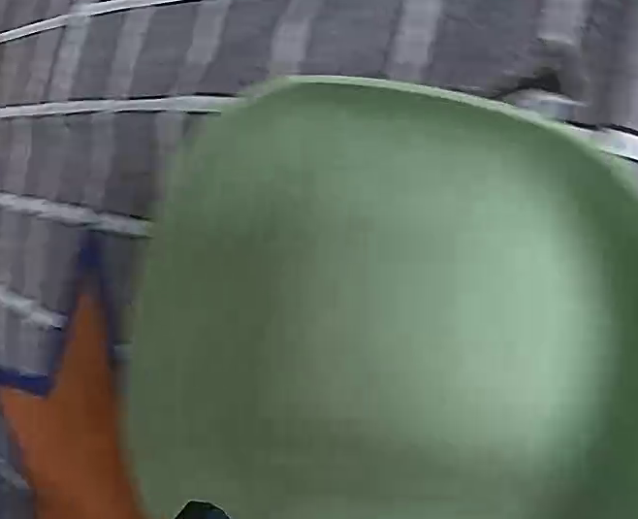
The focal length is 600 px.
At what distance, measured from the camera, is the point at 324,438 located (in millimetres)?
217

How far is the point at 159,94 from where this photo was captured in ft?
0.957

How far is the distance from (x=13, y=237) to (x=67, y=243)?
72 millimetres

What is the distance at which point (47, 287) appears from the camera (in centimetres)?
34.1

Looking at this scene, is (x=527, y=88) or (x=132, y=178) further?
(x=132, y=178)

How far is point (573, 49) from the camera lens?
0.182 metres

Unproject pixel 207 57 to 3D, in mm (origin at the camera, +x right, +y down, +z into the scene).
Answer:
(-58, -97, 276)

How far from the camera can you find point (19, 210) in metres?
0.362

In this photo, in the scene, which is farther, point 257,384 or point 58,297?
point 58,297

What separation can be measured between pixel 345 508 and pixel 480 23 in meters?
0.187

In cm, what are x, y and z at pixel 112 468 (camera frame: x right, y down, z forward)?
(-12.0, 11.0, 30.6)

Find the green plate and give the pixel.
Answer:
(404, 392)

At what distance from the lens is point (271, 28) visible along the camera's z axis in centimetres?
25.5

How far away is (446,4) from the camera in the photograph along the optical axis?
211mm

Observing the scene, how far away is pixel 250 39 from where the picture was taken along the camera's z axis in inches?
10.30

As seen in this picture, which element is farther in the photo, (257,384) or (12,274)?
(12,274)

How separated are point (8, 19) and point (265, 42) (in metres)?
0.283

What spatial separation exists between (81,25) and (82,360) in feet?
0.657
